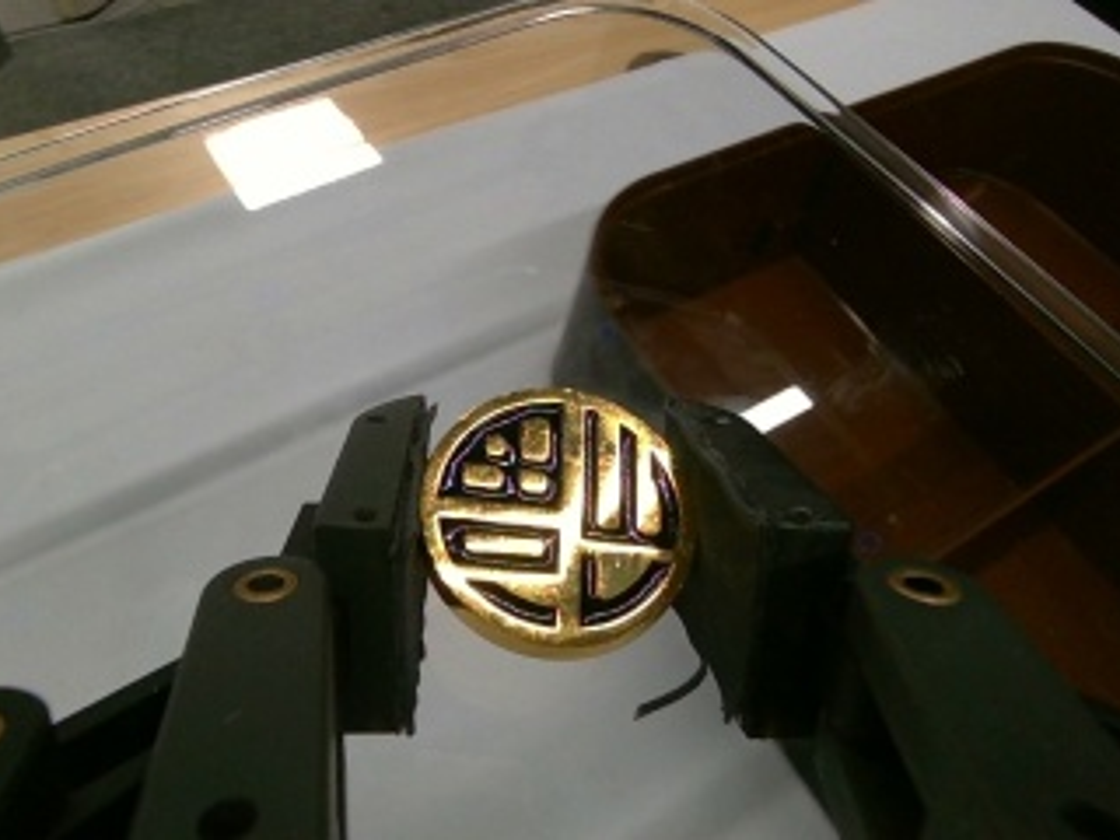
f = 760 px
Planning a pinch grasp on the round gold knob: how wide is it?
0.030 meters.
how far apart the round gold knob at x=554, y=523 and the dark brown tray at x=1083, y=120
0.331 meters.
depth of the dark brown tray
0.293 meters.
